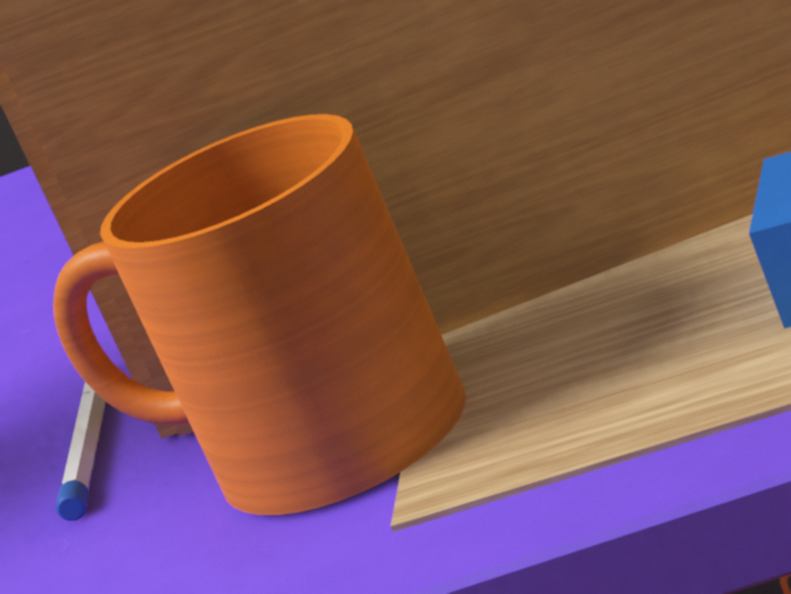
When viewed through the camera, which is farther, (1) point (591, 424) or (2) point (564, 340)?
(2) point (564, 340)

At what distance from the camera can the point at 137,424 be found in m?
0.830

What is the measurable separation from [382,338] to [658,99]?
12.3 cm

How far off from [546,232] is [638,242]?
0.028 meters

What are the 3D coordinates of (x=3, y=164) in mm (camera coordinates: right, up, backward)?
(-208, 70, -1371)

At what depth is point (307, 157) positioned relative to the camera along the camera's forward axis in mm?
750

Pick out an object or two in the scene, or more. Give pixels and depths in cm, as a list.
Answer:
- pencil [81,456]: 80.1 cm

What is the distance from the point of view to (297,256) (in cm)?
69.3

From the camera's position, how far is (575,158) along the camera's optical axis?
2.544 feet

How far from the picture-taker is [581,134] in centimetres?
77.3

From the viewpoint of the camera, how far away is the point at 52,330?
37.16 inches

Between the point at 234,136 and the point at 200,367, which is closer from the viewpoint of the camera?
the point at 200,367

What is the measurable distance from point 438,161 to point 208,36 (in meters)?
0.078

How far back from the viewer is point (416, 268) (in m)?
0.786

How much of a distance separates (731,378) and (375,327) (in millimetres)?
98

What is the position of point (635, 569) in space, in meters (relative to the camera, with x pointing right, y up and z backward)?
(0.060, -0.068, -0.648)

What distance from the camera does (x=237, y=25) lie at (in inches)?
29.74
